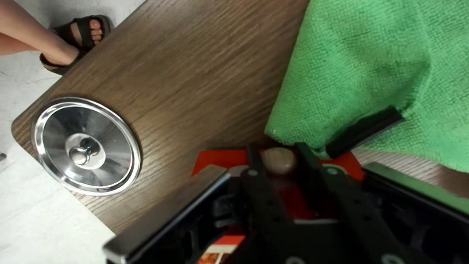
Query: If a person carried the metal lid @ (85, 144) to the round wooden knob @ (279, 158), would they be moving it farther from the camera or closer to the camera? Return JSON.
Result: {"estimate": "closer"}
Query: Does the green towel @ (380, 57) need to move down or up in the image so that it reaches the metal lid @ (85, 144)? Return JSON.
Result: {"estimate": "down"}
Query: is the metal lid @ (85, 144) less than 4 cm across
Return JSON.
Result: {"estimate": false}
Query: Going by the photo, to move the round wooden knob @ (279, 158) to where the metal lid @ (85, 144) is, would you go right or left? Return JSON.
Result: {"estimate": "left"}
Query: Seen from the wrist camera, is moving the green towel @ (380, 57) toward the metal lid @ (85, 144) a move to the right or to the left? Return JSON.
Result: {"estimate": "left"}
Query: In this photo, would you say the round wooden knob @ (279, 158) is down or up from the green towel @ (380, 57)? Return JSON.
Result: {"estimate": "down"}
